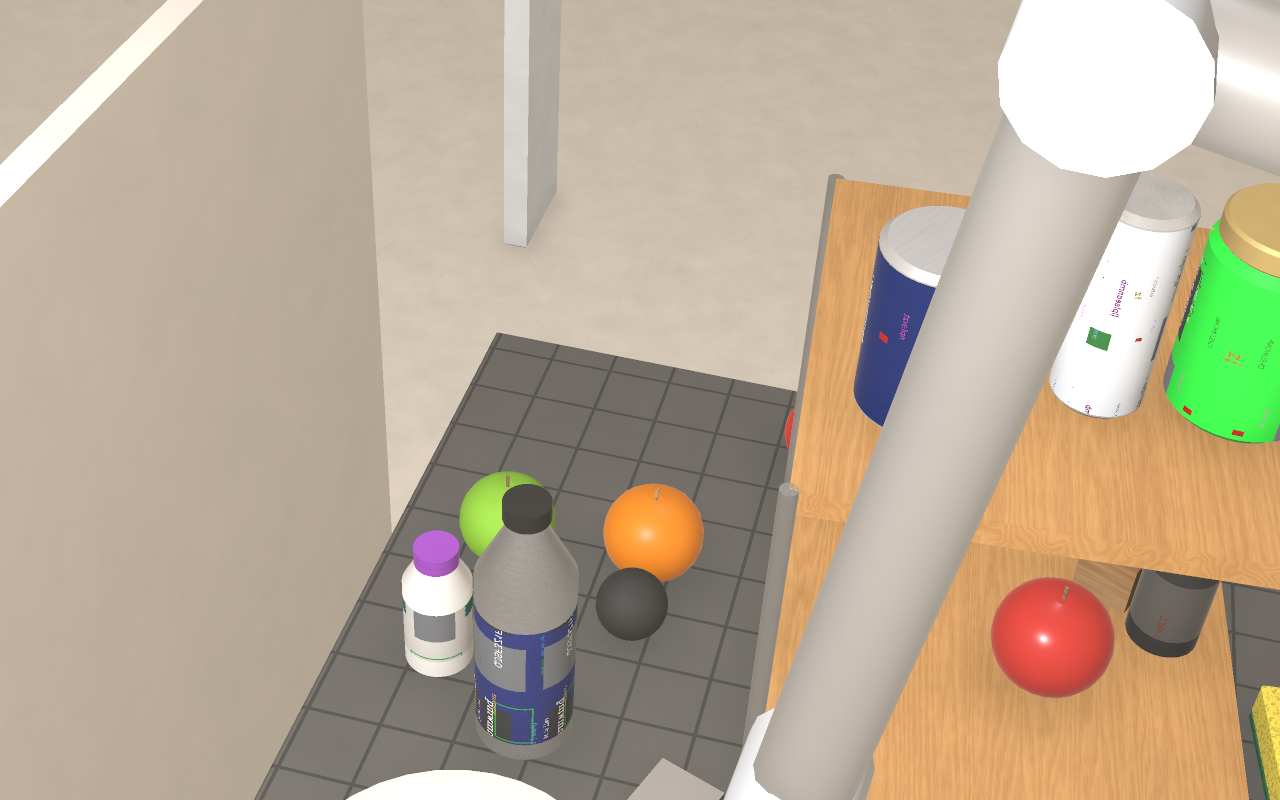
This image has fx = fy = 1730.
### I need the actual distance from the can at (1127, 303) to the ball at (631, 604), not the on-screen one.
A. 0.419 m
B. 0.850 m
A

### I need the actual distance from point (751, 387) to the bottle at (437, 606), not the on-screen one.
A. 0.402 m
B. 0.199 m
C. 0.813 m
A

### I need the actual distance from point (472, 559) to point (318, 322), not the on-screen one.
A. 0.142 m
B. 0.409 m
C. 0.241 m
C

### I need the actual distance from point (905, 384) to point (699, 535), not the on-screen one.
A. 0.345 m
B. 0.885 m
C. 0.553 m
C

### I need the actual distance from point (200, 366) to point (1206, 631), not the on-screen one.
A. 1.068 m
B. 0.722 m
B

### Depth estimate for the bottle at (437, 606), please.
A. 2.465 m
B. 1.131 m
B

### What's the depth of point (318, 322) in this frame?
A. 2.303 m
B. 1.359 m
B

